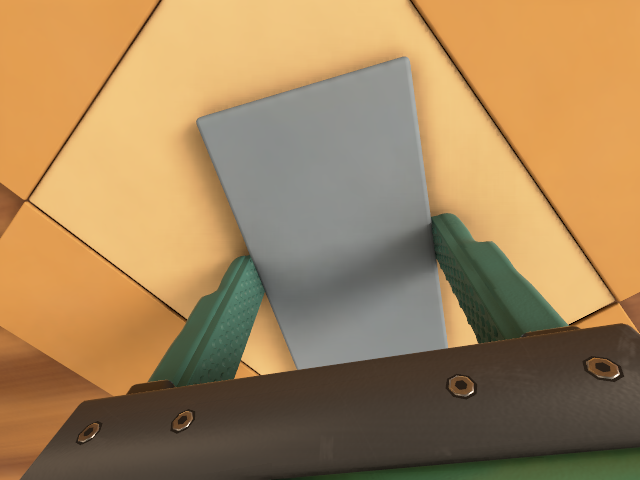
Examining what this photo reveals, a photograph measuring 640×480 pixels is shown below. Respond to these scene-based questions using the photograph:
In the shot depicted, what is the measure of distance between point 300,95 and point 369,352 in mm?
125

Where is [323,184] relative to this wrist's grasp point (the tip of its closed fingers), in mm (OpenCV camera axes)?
(-9, -29, -21)

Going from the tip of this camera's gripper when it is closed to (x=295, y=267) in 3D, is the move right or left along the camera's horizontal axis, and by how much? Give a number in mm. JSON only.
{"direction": "left", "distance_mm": 21}

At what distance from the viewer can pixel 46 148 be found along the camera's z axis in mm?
139

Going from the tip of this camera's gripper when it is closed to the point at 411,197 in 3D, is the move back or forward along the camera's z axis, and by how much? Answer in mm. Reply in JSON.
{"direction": "back", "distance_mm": 20}

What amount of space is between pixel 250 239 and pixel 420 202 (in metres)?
0.073

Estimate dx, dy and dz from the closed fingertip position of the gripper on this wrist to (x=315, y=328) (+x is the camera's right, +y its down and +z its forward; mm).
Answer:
(-12, 37, 13)

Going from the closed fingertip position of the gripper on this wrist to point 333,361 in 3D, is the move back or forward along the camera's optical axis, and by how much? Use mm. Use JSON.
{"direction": "forward", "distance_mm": 22}

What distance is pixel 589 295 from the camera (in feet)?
0.512

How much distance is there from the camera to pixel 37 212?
153 mm

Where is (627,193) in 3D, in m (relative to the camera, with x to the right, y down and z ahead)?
(0.122, -0.019, 0.132)

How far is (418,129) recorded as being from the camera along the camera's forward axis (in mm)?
121

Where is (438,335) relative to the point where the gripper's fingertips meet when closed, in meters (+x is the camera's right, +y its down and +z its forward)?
(0.048, 0.040, 0.010)

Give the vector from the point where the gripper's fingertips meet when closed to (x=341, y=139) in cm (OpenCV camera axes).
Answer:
(-0.2, -4.4, -2.9)

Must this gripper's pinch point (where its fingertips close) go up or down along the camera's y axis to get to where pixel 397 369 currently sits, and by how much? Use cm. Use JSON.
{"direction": "down", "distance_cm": 1.7}

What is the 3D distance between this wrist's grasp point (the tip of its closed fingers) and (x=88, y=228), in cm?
12.0

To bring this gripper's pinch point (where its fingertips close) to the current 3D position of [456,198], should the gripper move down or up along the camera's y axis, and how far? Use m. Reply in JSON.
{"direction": "up", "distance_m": 0.024}

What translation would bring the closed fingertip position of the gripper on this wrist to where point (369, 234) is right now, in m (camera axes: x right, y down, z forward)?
(0.011, -0.009, -0.012)

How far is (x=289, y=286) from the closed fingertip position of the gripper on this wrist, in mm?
29

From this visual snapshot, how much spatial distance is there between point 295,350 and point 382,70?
0.134m
